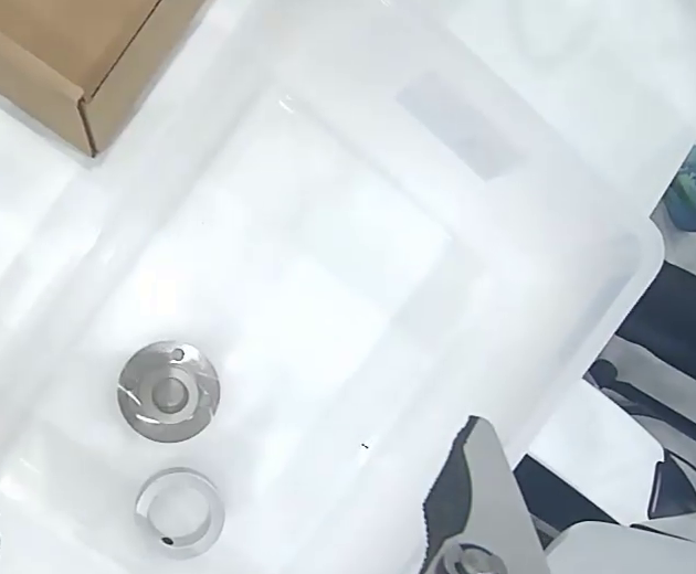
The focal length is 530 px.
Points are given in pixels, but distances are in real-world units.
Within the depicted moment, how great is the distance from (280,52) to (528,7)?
154 millimetres

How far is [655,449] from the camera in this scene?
83.4 cm

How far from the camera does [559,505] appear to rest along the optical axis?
0.767 meters

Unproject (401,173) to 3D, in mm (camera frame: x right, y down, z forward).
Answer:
(28, -63, 339)

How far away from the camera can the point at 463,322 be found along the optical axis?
0.345m

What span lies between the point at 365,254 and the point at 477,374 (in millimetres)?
100

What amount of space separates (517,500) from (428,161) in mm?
265

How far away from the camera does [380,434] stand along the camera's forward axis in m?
0.321

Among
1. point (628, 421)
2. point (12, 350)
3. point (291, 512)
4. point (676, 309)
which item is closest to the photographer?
point (12, 350)

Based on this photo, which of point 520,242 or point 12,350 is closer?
point 12,350

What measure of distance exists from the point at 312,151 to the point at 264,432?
6.30 inches

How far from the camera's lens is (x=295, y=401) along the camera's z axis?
0.304 m

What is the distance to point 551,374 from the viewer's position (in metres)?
0.262

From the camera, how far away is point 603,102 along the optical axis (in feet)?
1.285

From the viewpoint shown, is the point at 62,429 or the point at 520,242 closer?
the point at 62,429

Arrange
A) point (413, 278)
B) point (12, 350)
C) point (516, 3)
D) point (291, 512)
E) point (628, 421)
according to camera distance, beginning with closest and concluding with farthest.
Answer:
1. point (12, 350)
2. point (291, 512)
3. point (413, 278)
4. point (516, 3)
5. point (628, 421)

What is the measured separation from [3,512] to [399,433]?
234 millimetres

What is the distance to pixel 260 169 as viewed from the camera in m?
0.308

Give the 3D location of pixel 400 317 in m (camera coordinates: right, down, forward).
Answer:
(0.030, 0.018, 0.331)

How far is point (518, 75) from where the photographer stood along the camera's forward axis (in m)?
0.373

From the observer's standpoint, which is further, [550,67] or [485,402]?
[550,67]

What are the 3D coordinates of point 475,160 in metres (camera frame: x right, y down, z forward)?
(0.070, -0.070, 0.353)

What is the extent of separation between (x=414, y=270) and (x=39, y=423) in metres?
0.232
